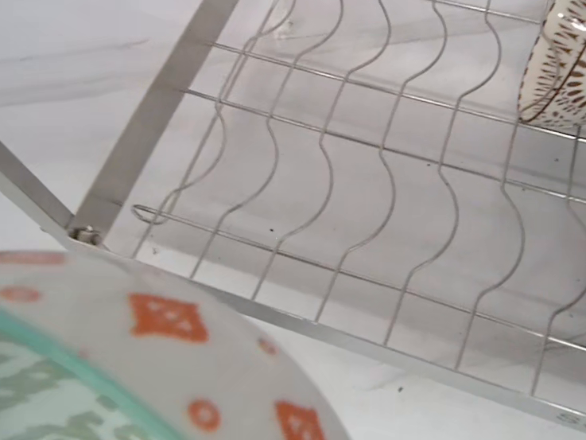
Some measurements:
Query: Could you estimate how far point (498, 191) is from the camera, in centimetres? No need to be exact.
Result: 34 centimetres.
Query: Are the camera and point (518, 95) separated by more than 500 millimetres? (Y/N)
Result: N.
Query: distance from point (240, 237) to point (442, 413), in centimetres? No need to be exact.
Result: 16 centimetres.
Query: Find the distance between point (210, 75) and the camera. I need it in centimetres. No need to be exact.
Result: 43 centimetres.
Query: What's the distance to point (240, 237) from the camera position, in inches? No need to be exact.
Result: 14 inches.
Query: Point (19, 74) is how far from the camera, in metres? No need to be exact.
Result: 0.47 metres.
